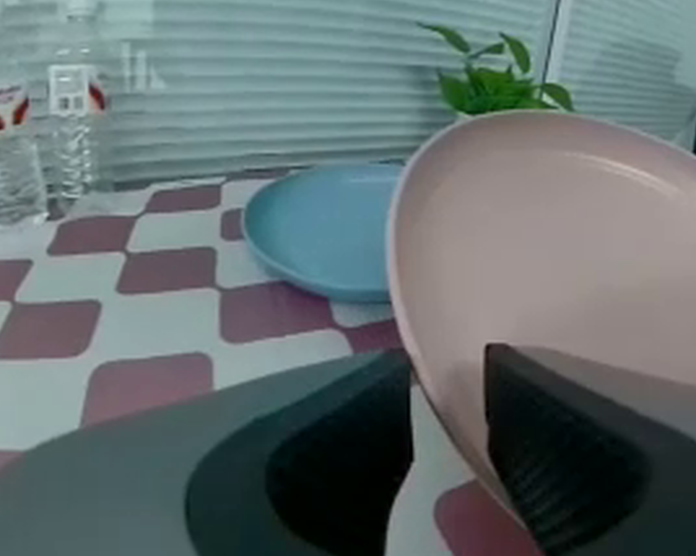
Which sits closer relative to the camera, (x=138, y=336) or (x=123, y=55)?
(x=138, y=336)

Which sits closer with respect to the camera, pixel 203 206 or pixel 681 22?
pixel 203 206

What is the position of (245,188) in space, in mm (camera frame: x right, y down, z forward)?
(-132, -108, 493)

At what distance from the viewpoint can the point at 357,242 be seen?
39.2 centimetres

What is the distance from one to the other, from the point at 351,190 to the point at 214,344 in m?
0.25

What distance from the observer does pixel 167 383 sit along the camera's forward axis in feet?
0.85

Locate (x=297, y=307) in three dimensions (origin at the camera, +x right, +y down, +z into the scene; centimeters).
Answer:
(-4.0, 2.4, 32.0)

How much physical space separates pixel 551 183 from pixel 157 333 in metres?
0.28

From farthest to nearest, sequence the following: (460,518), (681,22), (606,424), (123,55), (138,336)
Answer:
(681,22) > (123,55) > (138,336) > (460,518) > (606,424)

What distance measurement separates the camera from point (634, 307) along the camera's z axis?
14.1 centimetres

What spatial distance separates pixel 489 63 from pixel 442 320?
21.58 inches

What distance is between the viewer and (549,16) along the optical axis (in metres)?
0.51

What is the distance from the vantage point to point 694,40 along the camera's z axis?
0.63m

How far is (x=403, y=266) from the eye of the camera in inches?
5.42

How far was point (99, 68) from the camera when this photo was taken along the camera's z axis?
1.168 feet

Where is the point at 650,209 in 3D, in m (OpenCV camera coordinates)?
(0.157, -0.028, 0.164)

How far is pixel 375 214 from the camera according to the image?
433 millimetres

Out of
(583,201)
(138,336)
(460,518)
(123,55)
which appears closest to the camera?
(583,201)

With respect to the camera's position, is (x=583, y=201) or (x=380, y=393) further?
(x=583, y=201)

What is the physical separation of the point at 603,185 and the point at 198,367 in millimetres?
273

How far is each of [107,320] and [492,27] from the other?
2.097 feet

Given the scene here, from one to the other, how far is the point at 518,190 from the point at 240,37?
0.44 meters

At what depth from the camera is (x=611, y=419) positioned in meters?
0.06
